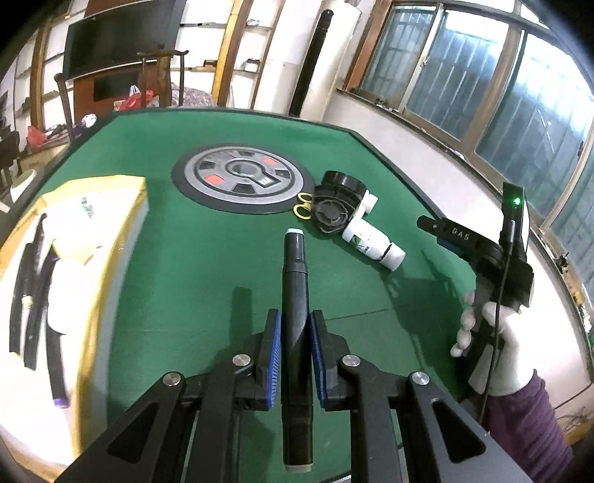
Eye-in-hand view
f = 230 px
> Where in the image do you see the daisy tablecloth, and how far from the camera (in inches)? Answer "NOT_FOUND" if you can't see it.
NOT_FOUND
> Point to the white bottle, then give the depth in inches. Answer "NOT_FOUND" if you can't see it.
column 371, row 242, 10.0 in
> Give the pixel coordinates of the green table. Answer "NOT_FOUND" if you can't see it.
column 186, row 260
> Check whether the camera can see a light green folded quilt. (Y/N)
N
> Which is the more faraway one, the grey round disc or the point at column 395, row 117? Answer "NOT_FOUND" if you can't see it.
the point at column 395, row 117
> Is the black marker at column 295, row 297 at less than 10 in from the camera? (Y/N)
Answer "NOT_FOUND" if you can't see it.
Y
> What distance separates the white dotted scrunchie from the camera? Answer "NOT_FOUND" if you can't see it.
NOT_FOUND
